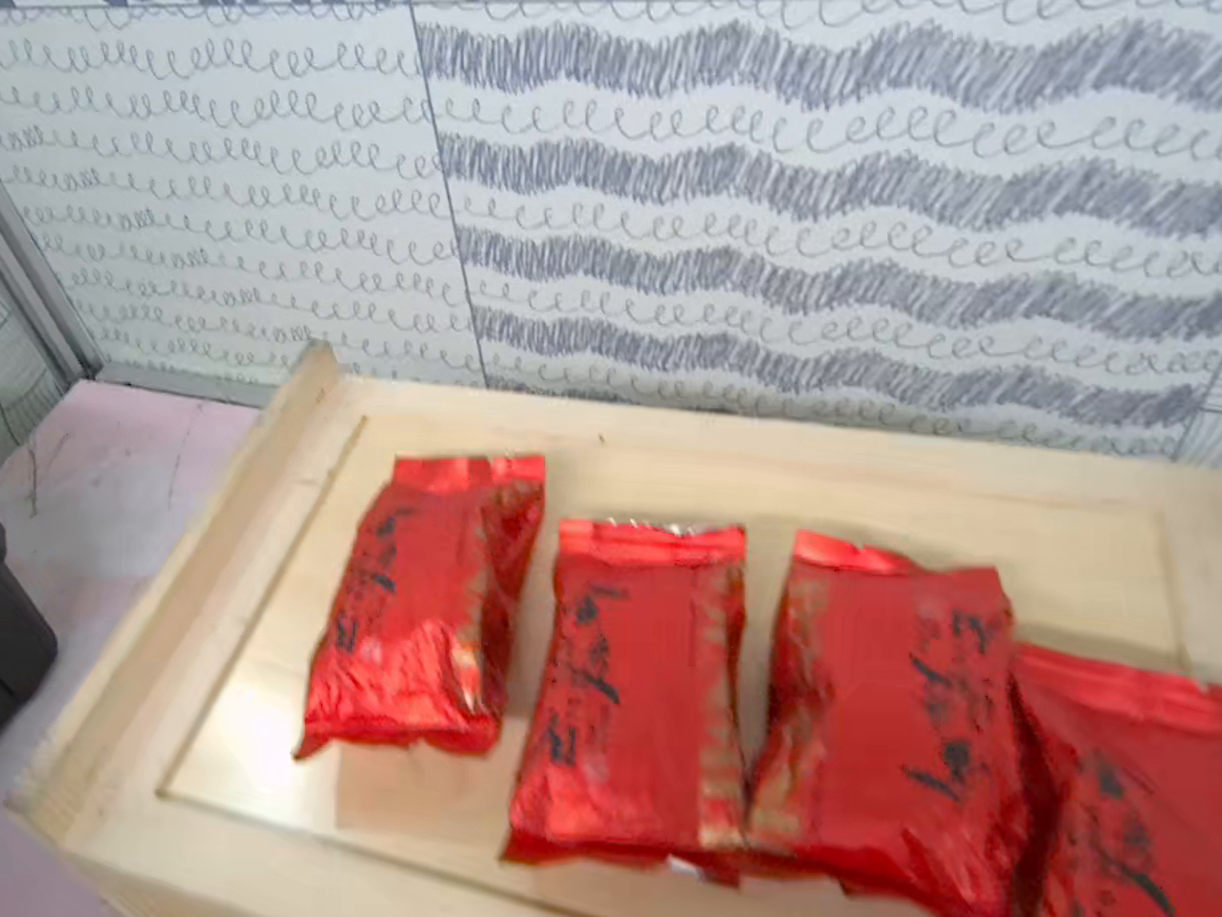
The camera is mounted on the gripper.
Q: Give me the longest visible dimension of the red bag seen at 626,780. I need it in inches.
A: 3.4
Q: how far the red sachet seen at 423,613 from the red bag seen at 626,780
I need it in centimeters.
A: 6.6
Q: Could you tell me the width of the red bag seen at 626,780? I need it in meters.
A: 0.046
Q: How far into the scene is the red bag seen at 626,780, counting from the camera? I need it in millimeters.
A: 205
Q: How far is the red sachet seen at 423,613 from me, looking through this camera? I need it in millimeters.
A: 234
